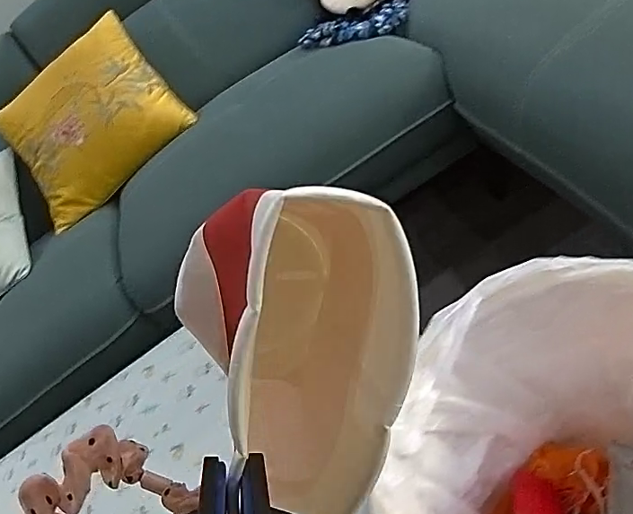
For the log: distance between the surface at (616, 442) and the cup at pixel (312, 345)?
Around 0.418 meters, point to point.
Distance, the surface at (431, 331) to the surface at (234, 123)?
It comes to 0.807 meters.
I need the actual distance from the surface at (535, 419) to the surface at (255, 41), not the on-screen one.
Roughly 1.177 meters.
Which of the surface at (535, 419) and the surface at (382, 127) is at the front, depth-wise?
The surface at (535, 419) is nearer.
How far does the camera sit from the cup at pixel (312, 345)?
0.155 meters, roughly.
Tell me: the surface at (234, 123) or the surface at (431, 331), which is nearer the camera?
Should be the surface at (431, 331).
